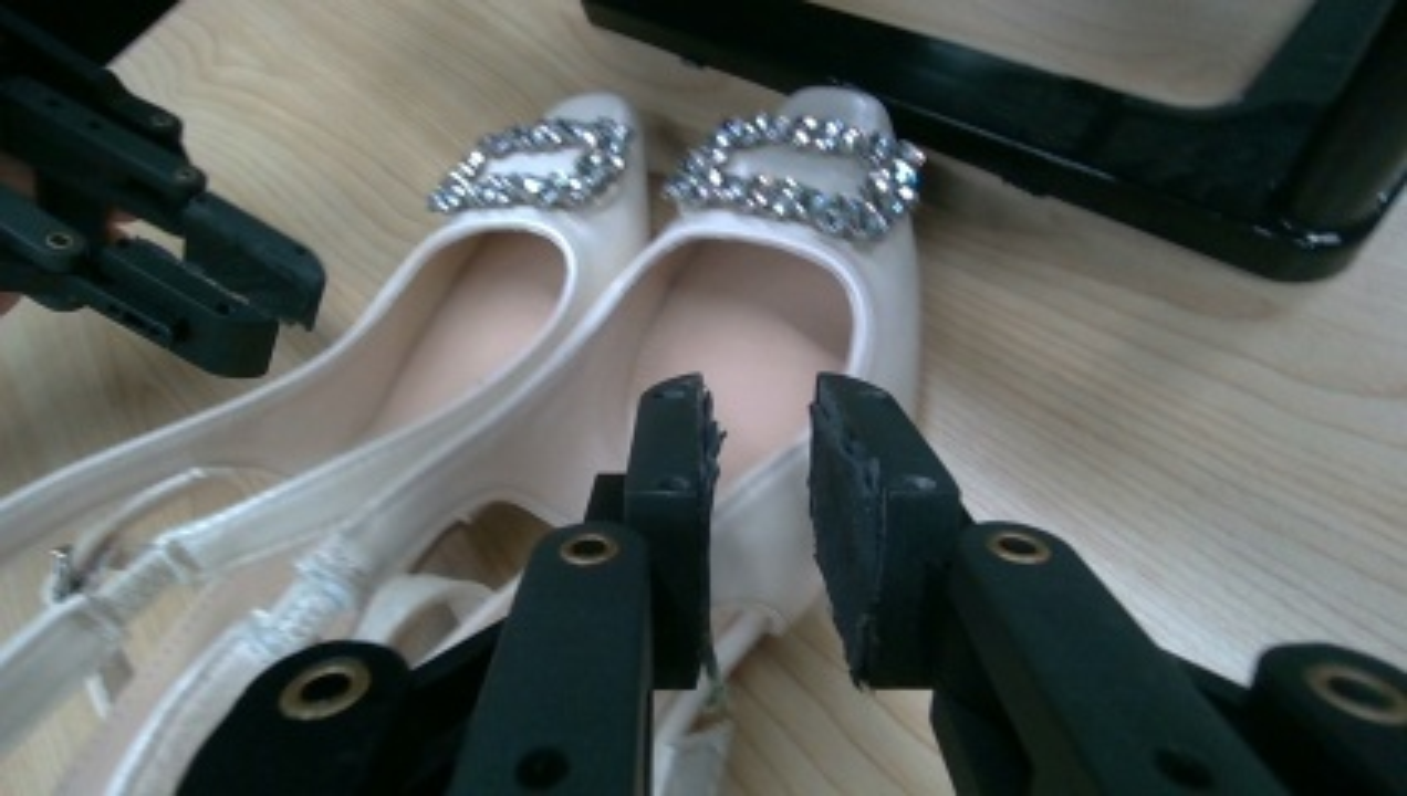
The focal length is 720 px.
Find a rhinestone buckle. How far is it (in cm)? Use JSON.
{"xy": [857, 217], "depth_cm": 16.0}
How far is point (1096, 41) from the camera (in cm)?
20.9
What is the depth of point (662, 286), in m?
0.188
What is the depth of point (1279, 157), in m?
0.164
